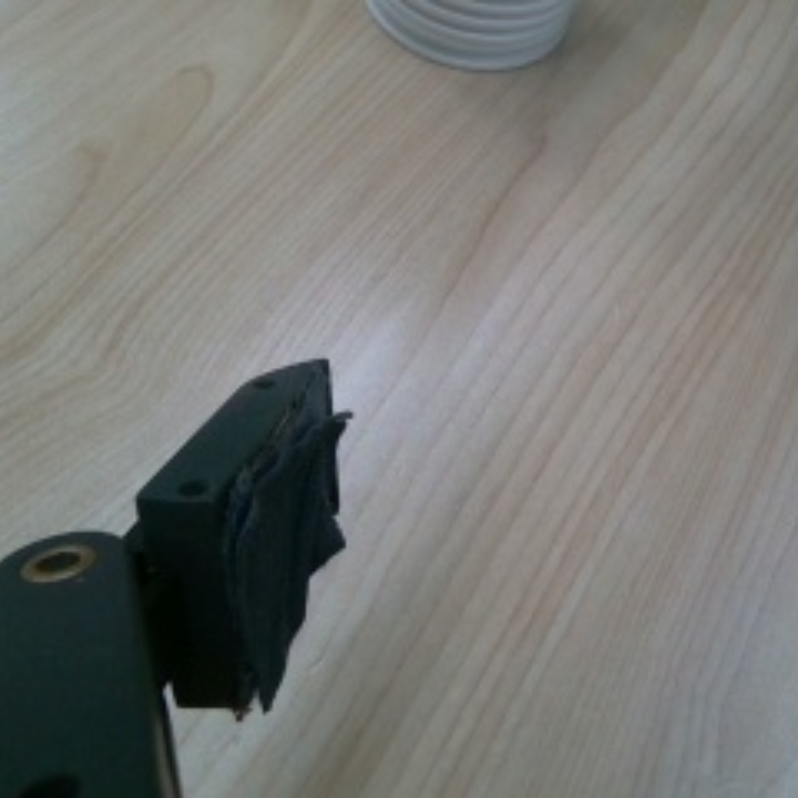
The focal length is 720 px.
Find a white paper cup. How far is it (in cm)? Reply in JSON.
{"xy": [473, 34], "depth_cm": 22.5}
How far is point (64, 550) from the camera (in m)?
0.07
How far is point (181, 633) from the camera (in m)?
0.07
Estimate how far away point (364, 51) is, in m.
0.23
